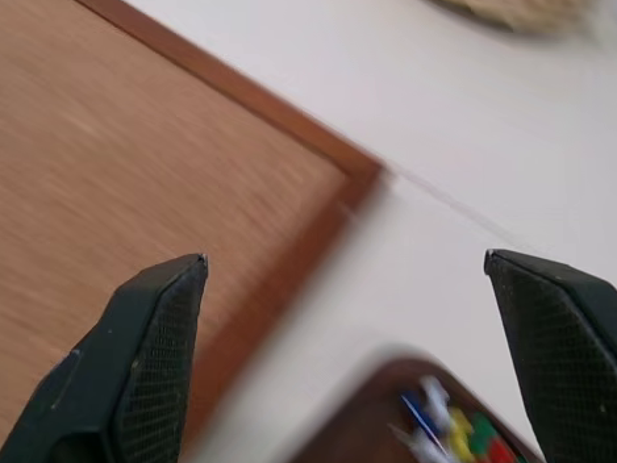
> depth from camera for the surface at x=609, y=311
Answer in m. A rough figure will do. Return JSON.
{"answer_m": 0.07}
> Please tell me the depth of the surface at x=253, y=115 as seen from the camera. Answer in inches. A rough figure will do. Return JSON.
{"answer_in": 9}
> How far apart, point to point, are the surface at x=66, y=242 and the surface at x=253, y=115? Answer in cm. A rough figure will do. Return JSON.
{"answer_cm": 11}
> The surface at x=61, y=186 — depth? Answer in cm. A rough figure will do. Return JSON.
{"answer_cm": 18}
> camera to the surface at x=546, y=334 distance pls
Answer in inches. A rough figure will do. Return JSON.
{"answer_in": 3}
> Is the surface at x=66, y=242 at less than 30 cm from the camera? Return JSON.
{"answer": true}
